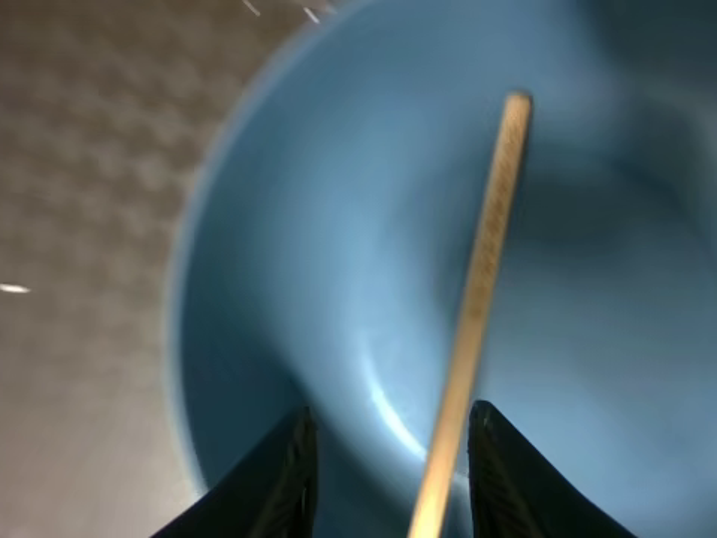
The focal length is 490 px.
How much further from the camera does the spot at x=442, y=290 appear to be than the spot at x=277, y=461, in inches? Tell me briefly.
Close to 3.6 inches.
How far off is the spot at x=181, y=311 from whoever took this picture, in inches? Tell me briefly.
Around 5.1 inches.
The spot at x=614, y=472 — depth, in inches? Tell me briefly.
Roughly 6.0 inches from the viewpoint.
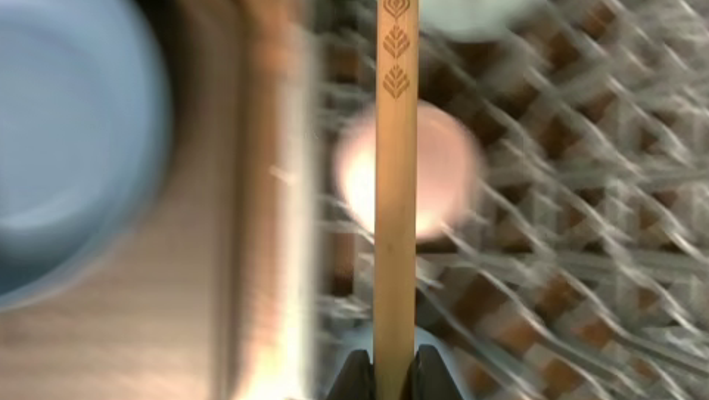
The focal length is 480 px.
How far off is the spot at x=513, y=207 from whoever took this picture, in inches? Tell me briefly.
Around 11.8 inches.
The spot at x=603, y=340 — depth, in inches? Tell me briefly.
Roughly 11.9 inches from the viewpoint.
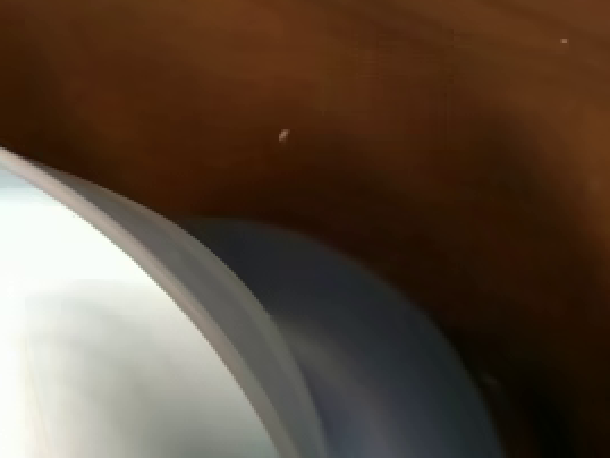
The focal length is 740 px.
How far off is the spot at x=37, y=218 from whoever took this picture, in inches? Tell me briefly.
Around 4.8 inches.
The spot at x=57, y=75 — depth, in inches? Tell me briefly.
Roughly 13.1 inches from the viewpoint.
